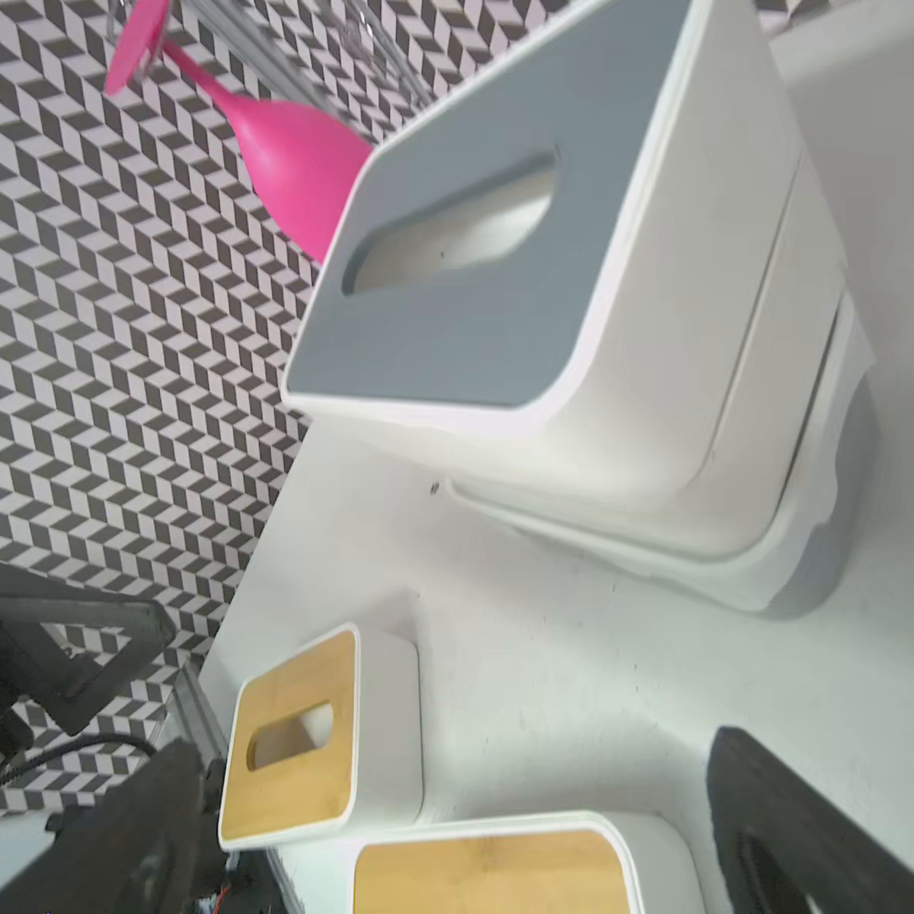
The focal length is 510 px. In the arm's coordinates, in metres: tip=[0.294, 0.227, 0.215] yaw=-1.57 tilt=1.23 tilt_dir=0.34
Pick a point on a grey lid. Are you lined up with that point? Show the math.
Grey lid: at (467, 334)
Where the gripper would land if lowered vertically: (749, 831)
Offset right in the image ≈ 0.017 m (measured parallel to the ground, though from here the point appears left of the landing spot)
Offset up in the image ≈ 0.097 m
Image right, in the arm's axes = (cos(yaw), sin(yaw)) = (cos(-1.57), sin(-1.57)) = (0.001, -1.000)
Image up, in the arm's axes = (-sin(yaw), cos(yaw)) = (1.000, 0.001)
Move = offset right × image right + offset up × image up = 0.017 × (0.001, -1.000) + 0.097 × (1.000, 0.001) = (0.097, -0.017) m
Target = tip + move = (0.294, 0.227) + (0.097, -0.017) = (0.391, 0.210) m
Distance to move = √(0.097² + (-0.017)²) = 0.098 m
Lined up (within 0.02 m)? 0.098 ≥ 0.02, so no
